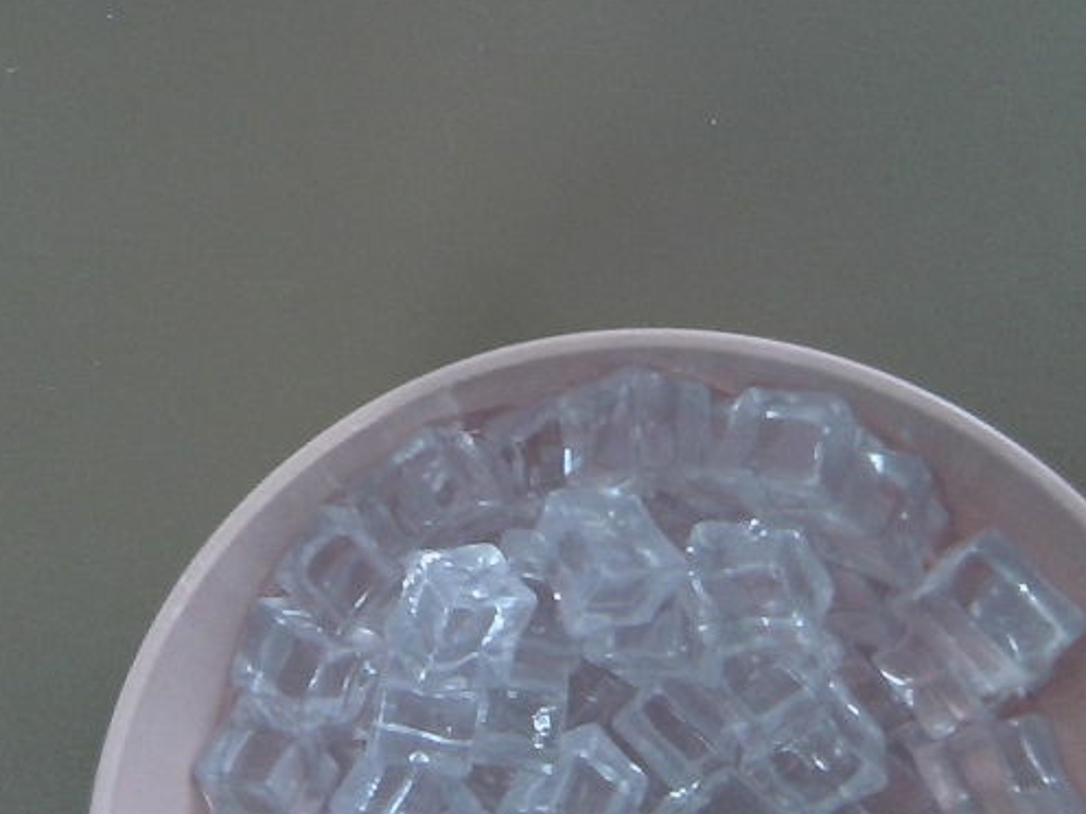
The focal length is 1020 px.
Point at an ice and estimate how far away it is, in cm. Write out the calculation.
Position in the image: (458, 618)
Endpoints: (432, 686), (487, 546)
Size in the image = sqrt((487 - 432)**2 + (686 - 546)**2) = 150 px
Actual size ~ 3.3 cm
Depth = focal length * actual size / size in the image = 1020 * 3.3 / 150 = 22.4 cm
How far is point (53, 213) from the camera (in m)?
0.286
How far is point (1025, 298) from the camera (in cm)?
26.2
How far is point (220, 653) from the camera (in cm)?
21.2
